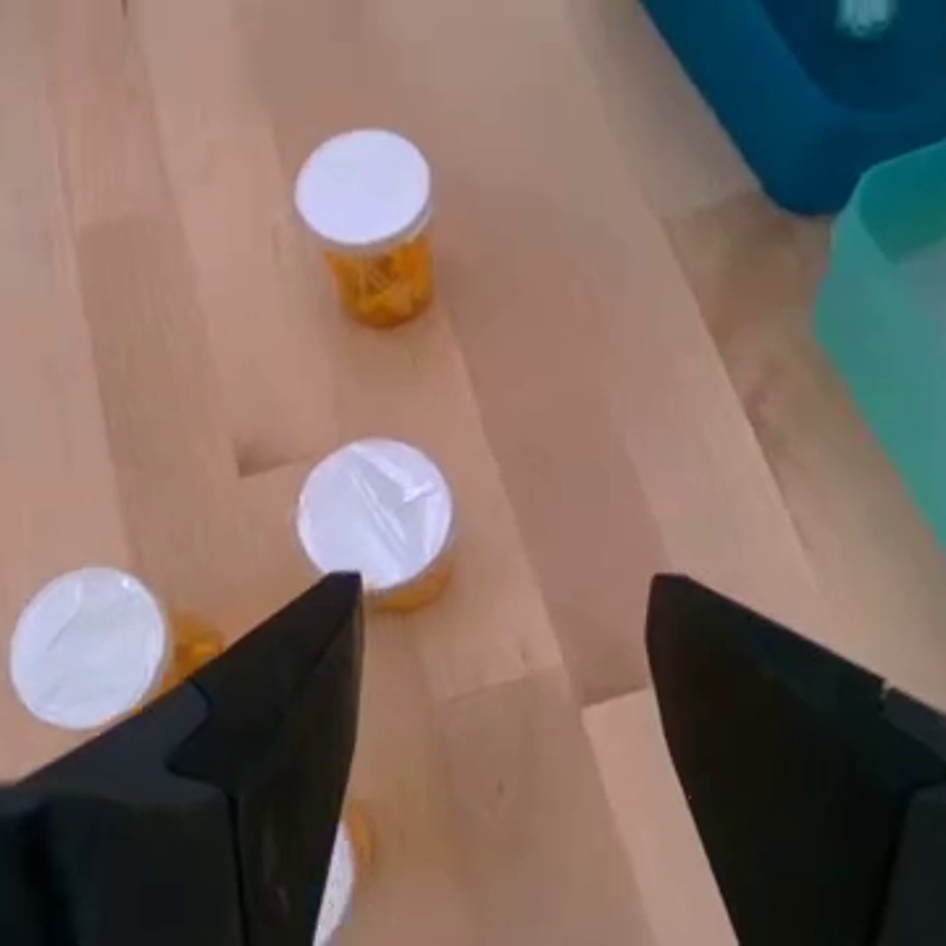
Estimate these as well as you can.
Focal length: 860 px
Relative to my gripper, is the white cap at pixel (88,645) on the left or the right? left
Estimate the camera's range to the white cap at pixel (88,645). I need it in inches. 9.5
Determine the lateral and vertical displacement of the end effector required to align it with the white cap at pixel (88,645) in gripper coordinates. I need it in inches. left 4.3, then down 2.9
